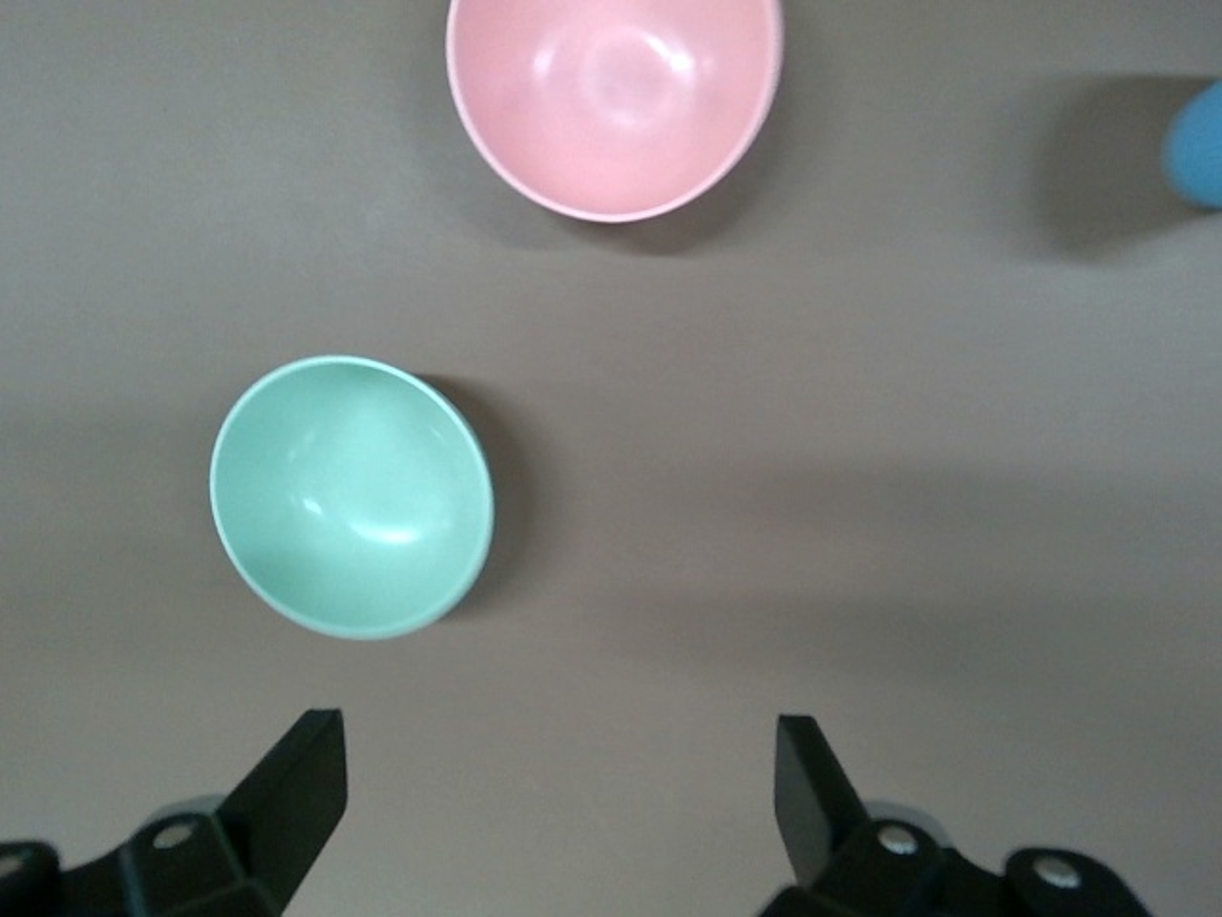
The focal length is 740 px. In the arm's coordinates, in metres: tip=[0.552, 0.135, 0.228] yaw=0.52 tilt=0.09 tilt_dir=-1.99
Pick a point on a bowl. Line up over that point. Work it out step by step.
Bowl: at (350, 482)
Where the gripper would land: (623, 500)
Offset right in the image ≈ -0.146 m
Offset up in the image ≈ 0.011 m
Image right, in the arm's axes = (cos(yaw), sin(yaw)) = (cos(0.52), sin(0.52)) = (0.868, 0.497)
Image up, in the arm's axes = (-sin(yaw), cos(yaw)) = (-0.497, 0.868)
Move = offset right × image right + offset up × image up = -0.146 × (0.868, 0.497) + 0.011 × (-0.497, 0.868) = (-0.132, -0.063) m
Goal = tip + move = (0.552, 0.135) + (-0.132, -0.063) = (0.420, 0.072) m
Length of the move = √((-0.132)² + (-0.063)²) = 0.146 m
Lined up already (within 0.02 m)? 0.146 ≥ 0.02, so no
